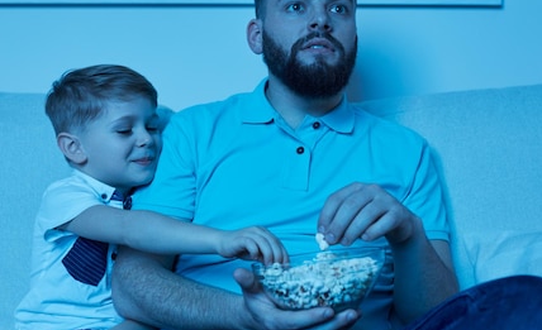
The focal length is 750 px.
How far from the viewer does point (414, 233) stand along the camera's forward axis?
1.29 metres

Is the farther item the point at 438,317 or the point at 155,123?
the point at 155,123

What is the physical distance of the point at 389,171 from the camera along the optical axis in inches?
61.0

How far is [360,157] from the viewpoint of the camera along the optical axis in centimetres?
155

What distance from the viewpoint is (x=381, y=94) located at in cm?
201

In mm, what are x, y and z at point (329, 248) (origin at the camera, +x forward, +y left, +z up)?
(1305, -103, -146)

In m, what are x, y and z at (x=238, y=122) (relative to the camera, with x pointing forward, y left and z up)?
(1.59, 0.07, 0.09)

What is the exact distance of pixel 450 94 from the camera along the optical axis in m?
1.75

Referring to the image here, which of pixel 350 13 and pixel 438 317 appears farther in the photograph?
pixel 350 13

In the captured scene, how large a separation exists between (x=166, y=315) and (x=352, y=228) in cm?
41

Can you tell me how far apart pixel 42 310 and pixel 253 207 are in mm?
476

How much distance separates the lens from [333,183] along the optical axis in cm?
151

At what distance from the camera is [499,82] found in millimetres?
2007

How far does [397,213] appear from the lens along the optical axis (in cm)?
121

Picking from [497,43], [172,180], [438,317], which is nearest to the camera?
[438,317]

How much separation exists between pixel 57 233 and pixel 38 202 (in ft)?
0.58

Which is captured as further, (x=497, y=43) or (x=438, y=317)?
(x=497, y=43)

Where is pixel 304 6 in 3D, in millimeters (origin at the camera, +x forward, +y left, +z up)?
(1640, -73, 346)

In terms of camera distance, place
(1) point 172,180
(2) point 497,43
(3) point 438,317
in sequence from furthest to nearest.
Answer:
(2) point 497,43
(1) point 172,180
(3) point 438,317

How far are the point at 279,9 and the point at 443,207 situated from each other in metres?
0.56

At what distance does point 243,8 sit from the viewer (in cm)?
198

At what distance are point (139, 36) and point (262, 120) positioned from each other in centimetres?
58

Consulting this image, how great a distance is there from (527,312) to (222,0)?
1243 millimetres
